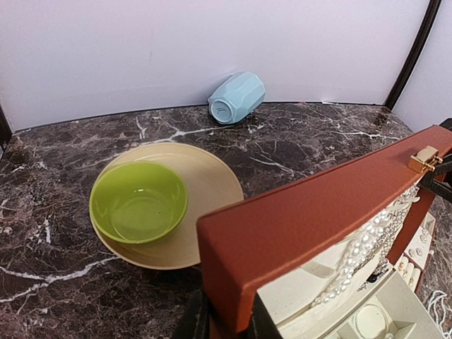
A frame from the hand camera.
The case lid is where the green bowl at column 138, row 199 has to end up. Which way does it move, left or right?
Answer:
right
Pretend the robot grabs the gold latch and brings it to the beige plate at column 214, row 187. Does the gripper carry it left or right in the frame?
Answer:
left
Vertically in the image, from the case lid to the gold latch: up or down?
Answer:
up
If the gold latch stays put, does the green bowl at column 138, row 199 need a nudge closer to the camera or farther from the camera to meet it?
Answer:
closer
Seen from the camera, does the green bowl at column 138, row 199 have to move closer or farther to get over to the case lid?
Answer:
closer
